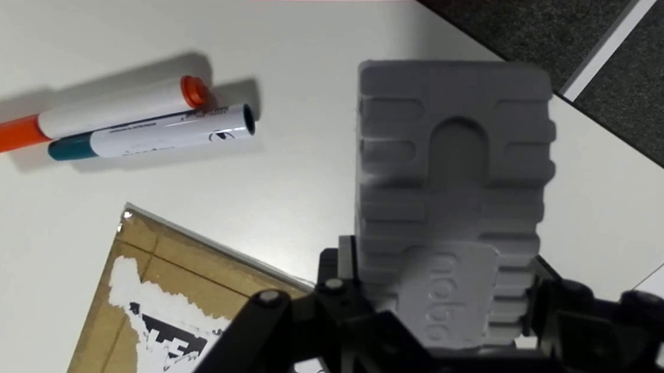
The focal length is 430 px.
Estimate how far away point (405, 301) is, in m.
0.137
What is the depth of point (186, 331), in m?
0.318
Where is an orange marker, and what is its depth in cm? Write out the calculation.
Location: (172, 96)
Edges: (87, 99), (94, 130)
Span in the image = √((94 − 87)² + (130 − 99)²) = 32 px
Real span ≈ 1.6 cm
Distance = focal length × real span ÷ span in the image = 430 × 1.6 ÷ 32 = 21.5 cm
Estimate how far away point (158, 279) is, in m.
0.293
